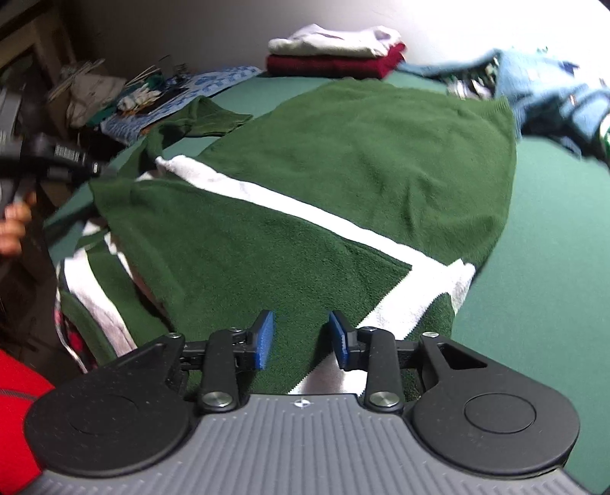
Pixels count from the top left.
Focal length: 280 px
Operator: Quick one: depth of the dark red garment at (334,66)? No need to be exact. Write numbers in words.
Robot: four hundred eighty-one millimetres
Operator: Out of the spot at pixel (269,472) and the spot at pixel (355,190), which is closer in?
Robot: the spot at pixel (269,472)
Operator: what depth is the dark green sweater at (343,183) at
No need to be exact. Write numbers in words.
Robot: two hundred fifty-six millimetres
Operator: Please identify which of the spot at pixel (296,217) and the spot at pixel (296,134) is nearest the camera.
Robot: the spot at pixel (296,217)
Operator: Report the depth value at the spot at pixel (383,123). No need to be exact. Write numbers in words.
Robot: three hundred twenty-five millimetres
